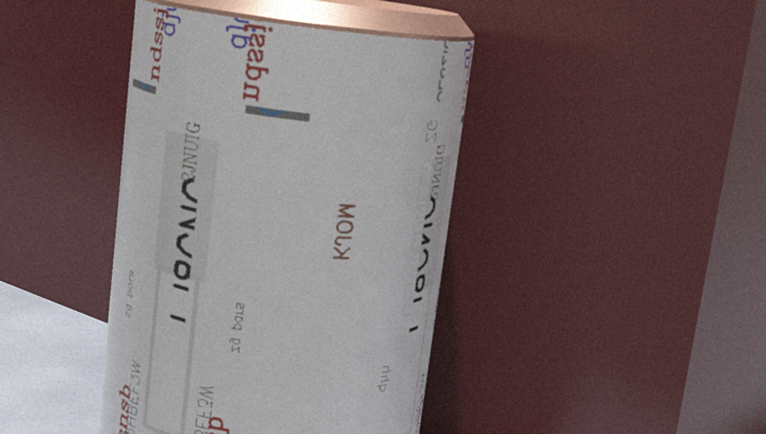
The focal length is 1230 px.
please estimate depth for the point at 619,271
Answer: 27.7 cm
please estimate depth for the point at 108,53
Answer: 37.0 cm
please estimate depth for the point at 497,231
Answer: 29.5 cm
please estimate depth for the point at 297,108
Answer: 23.8 cm
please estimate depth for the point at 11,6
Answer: 39.5 cm
